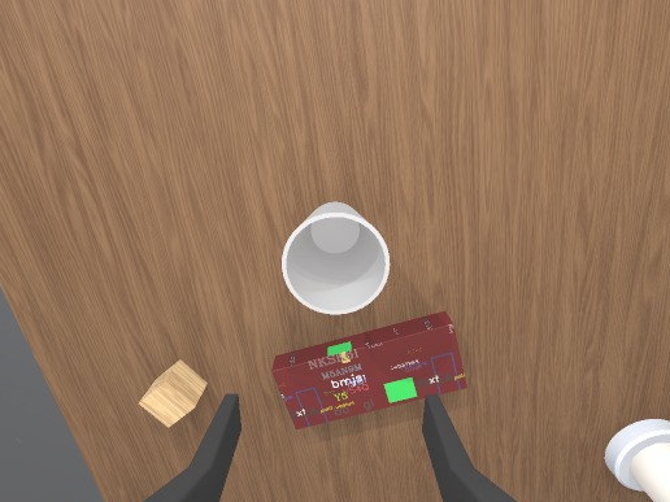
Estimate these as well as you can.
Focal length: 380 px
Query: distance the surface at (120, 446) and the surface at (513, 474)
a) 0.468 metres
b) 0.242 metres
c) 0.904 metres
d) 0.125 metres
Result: a
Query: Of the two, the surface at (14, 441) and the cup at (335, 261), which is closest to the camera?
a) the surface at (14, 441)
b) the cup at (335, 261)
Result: b
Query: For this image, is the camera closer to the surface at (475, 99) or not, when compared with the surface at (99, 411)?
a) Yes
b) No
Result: a
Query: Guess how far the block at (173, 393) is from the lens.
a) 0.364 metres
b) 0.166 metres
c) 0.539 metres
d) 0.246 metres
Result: a
